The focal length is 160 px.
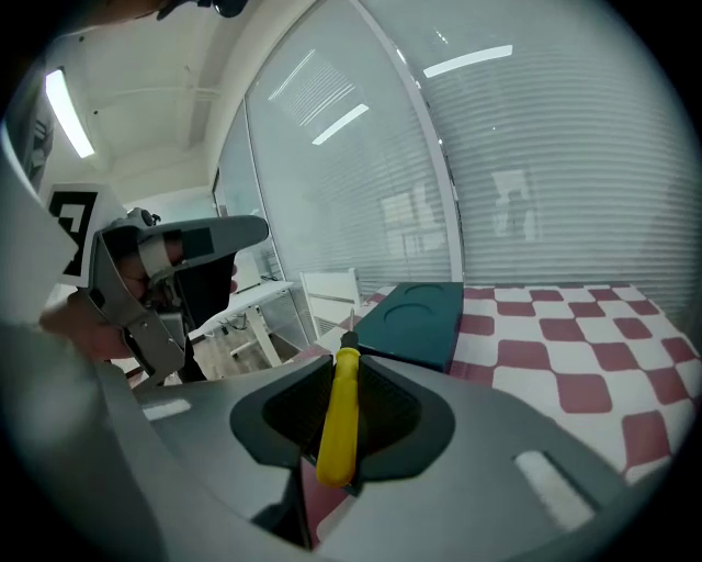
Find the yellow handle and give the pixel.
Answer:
(339, 400)

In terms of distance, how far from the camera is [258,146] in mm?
814

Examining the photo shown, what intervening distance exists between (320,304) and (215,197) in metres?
2.697

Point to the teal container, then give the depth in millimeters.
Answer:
(411, 321), 231 millimeters

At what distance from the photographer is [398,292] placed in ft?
1.113

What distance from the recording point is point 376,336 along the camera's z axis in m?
0.219

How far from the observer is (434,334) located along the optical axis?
189mm

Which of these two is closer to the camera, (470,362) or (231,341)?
(470,362)

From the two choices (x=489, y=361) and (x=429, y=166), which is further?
(x=429, y=166)

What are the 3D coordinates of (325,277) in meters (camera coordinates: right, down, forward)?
(-0.101, 0.002, 0.650)

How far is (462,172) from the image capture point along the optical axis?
33.7 cm

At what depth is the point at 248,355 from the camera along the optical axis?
4.982 feet

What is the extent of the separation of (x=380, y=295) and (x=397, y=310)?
9.03 inches

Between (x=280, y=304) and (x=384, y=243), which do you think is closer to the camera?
(x=384, y=243)

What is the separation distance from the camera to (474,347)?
21.4cm

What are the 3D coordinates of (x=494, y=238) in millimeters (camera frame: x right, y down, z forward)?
(375, -99, 347)

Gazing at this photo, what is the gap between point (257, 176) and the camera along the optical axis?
922 mm

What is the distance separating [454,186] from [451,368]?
427 mm

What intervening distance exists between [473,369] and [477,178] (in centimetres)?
42.8
